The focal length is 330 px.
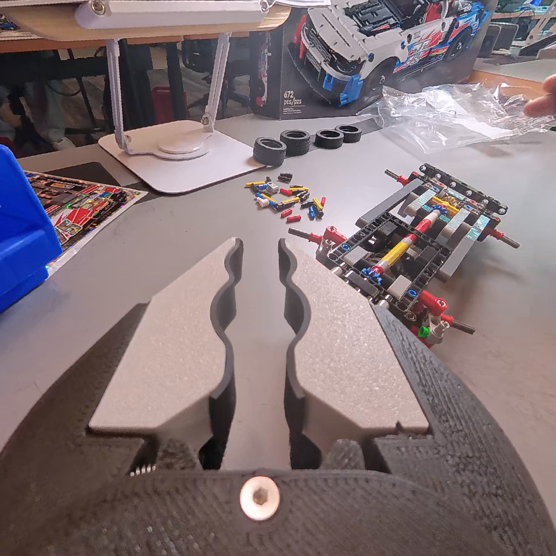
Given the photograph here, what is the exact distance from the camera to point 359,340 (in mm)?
85

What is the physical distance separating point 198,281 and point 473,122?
23.78 inches

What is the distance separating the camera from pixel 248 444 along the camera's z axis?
17.8 cm

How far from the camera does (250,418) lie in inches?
7.42

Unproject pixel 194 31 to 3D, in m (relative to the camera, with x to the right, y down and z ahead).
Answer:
(-0.092, -0.267, 0.348)

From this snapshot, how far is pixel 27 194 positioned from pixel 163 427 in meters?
0.224

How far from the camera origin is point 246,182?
402 mm

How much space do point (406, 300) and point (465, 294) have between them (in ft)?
0.377

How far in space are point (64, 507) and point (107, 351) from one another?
0.034 metres

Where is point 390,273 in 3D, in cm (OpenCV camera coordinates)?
(7.5, -0.3, 22.7)

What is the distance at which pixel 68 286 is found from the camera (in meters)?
0.254

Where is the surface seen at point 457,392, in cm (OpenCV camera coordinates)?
(3.8, 2.4, 7.3)

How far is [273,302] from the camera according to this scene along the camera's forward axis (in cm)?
25.6

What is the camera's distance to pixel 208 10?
1.074ft

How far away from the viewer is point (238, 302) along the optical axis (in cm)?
25.3

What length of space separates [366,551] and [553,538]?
0.030 m

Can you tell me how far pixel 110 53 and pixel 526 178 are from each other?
52.8 centimetres

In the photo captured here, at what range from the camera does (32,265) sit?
22.3cm
